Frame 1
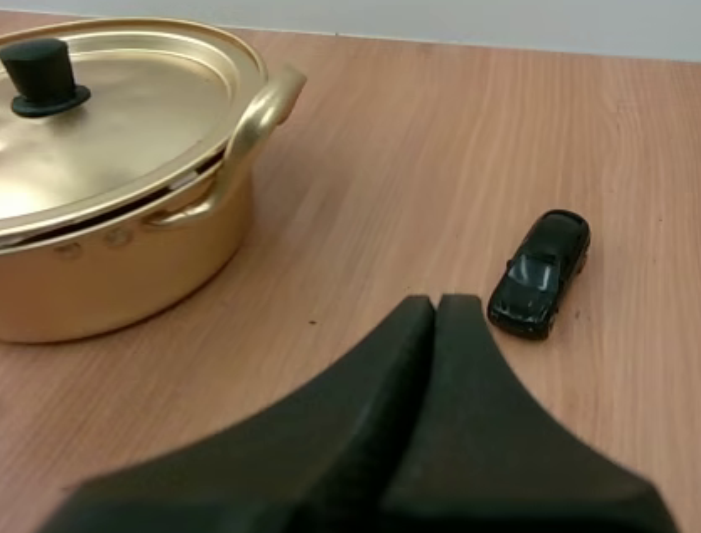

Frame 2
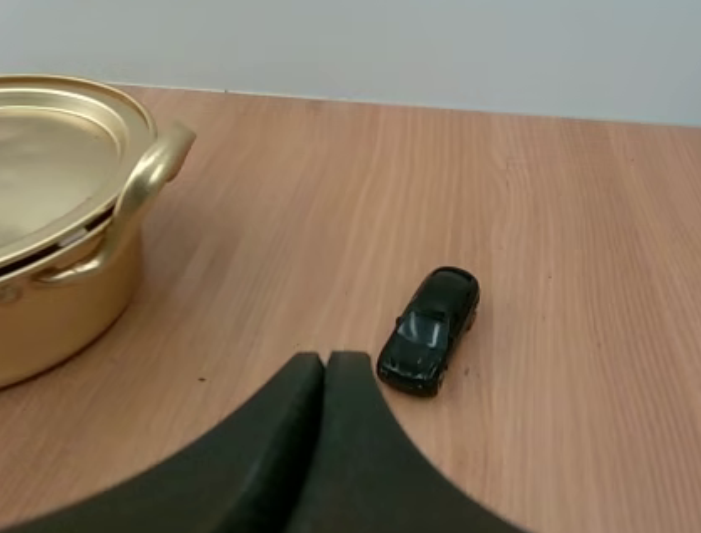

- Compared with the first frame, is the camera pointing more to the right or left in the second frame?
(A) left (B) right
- (B) right
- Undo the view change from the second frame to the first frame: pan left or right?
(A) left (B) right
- (B) right
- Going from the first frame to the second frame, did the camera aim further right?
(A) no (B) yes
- (B) yes
